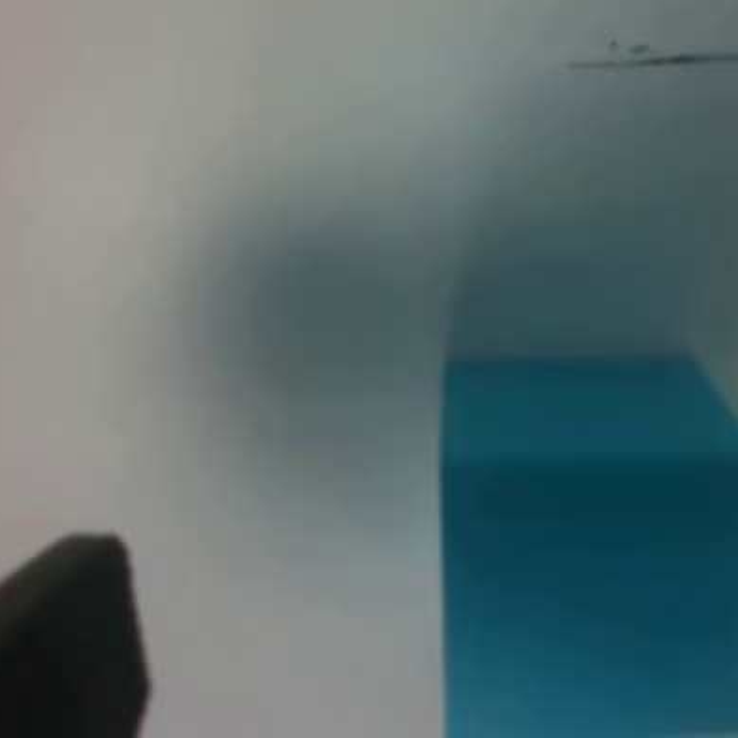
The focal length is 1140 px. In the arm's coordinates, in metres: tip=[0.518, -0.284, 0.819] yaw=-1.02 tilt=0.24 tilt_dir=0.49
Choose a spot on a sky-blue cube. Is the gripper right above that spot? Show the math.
Sky-blue cube: at (595, 511)
Spot straight below the gripper: (545, 509)
Offset right in the picture ≈ 0.006 m
Offset up in the picture ≈ 0.000 m
Picture right, in the arm's axes = (cos(yaw), sin(yaw)) = (cos(-1.02), sin(-1.02)) = (0.523, -0.852)
Picture up, in the arm's axes = (-sin(yaw), cos(yaw)) = (0.852, 0.523)
Move = offset right · picture right + offset up · picture up = 0.006 · (0.523, -0.852) + 0.000 · (0.852, 0.523) = (0.003, -0.005) m
Goal = tip + move = (0.518, -0.284) + (0.003, -0.005) = (0.521, -0.289) m
Length of the move = √(0.003² + (-0.005)²) = 0.006 m
Lined up (within 0.02 m)? 0.006 < 0.02, so yes
